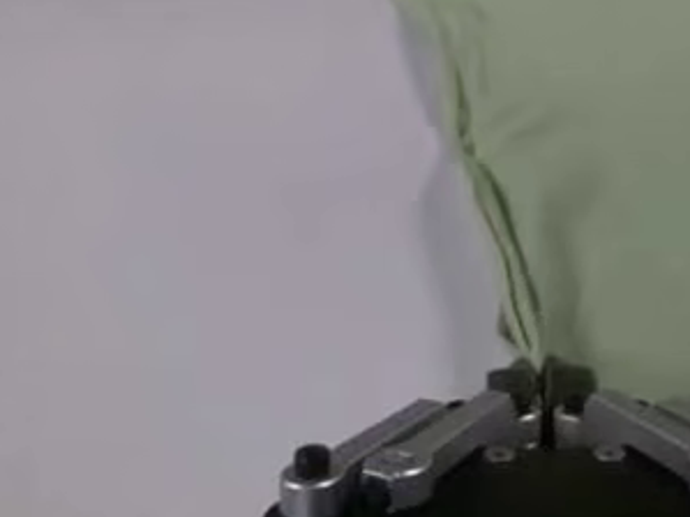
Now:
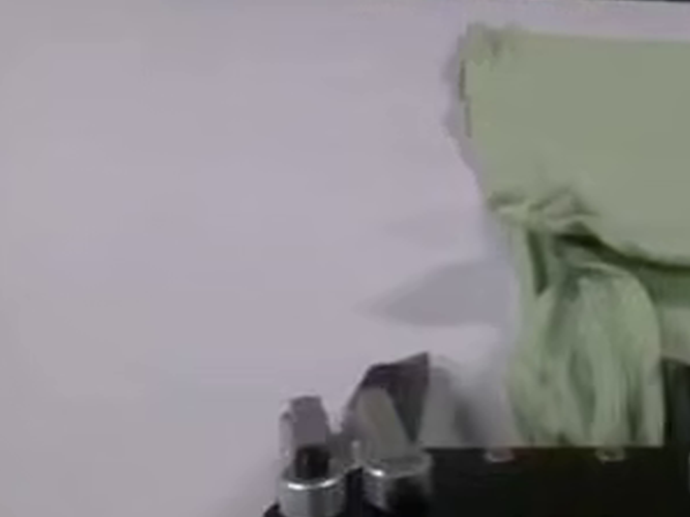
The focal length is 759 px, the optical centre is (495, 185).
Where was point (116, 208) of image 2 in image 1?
[127, 85]
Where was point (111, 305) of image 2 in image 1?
[138, 138]
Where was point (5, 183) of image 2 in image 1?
[45, 83]
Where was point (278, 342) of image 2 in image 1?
[252, 139]
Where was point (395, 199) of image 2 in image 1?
[325, 45]
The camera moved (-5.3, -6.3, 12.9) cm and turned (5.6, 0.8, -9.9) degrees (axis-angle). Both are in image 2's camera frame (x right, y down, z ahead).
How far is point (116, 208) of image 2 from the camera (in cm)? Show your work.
In image 1: (127, 85)
Lens distortion: small
Corrected for the turn = (127, 85) rotated by (-5.6, -0.8, 9.9) degrees = (135, 97)
Disparity in y = 97 − 208 = -111 px
Pixels from centre = 97 − 185 = -88 px
Depth = (focal length × move down − pixels from centre × move ahead) ÷ disparity = (759 × (-6.3) − (-88) × 12.9) ÷ (-111) = (-4781.7 − (-1135.2)) ÷ (-111) = -3646.5 ÷ (-111) = 32.9 cm
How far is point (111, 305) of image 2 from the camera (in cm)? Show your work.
In image 1: (138, 138)
Lens distortion: small
Corrected for the turn = (138, 138) rotated by (-5.6, -0.8, 9.9) degrees = (134, 150)
Disparity in y = 150 − 305 = -155 px
Pixels from centre = 150 − 185 = -35 px
Depth = (focal length × move down − pixels from centre × move ahead) ÷ disparity = (759 × (-6.3) − (-35) × 12.9) ÷ (-155) = (-4781.7 − (-451.5)) ÷ (-155) = -4330.2 ÷ (-155) = 27.9 cm
